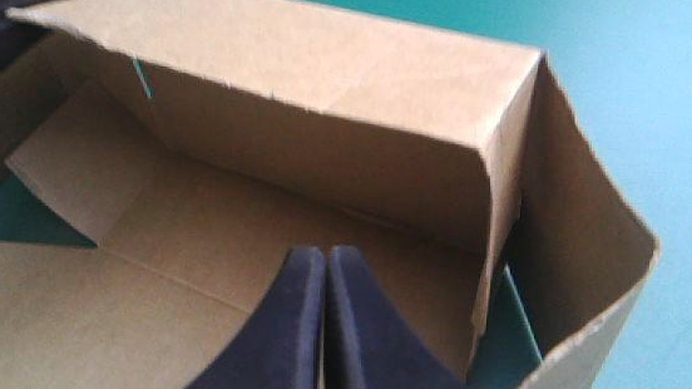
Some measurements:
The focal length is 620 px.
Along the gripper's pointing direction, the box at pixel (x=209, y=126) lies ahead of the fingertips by 31.1 cm.
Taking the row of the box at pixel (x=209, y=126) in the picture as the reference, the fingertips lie below it.
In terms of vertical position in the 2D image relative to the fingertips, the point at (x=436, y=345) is further down.
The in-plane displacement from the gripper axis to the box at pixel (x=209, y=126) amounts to 7.8 cm to the left and 8.2 cm down.
